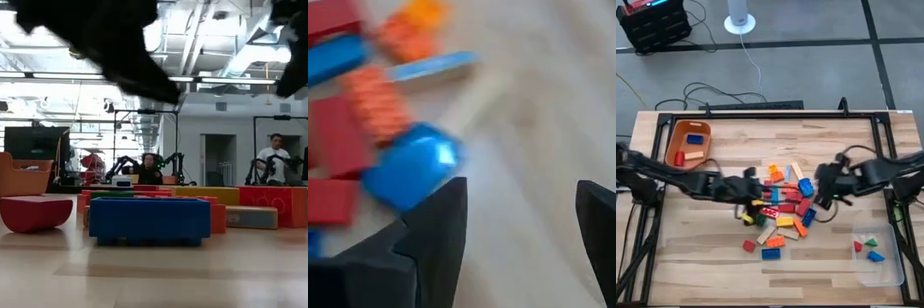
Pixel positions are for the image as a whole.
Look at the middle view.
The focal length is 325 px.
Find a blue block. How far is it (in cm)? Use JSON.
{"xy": [410, 167], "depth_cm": 23.5}
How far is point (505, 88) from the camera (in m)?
0.295
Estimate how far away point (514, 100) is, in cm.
31.0
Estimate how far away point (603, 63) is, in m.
0.351
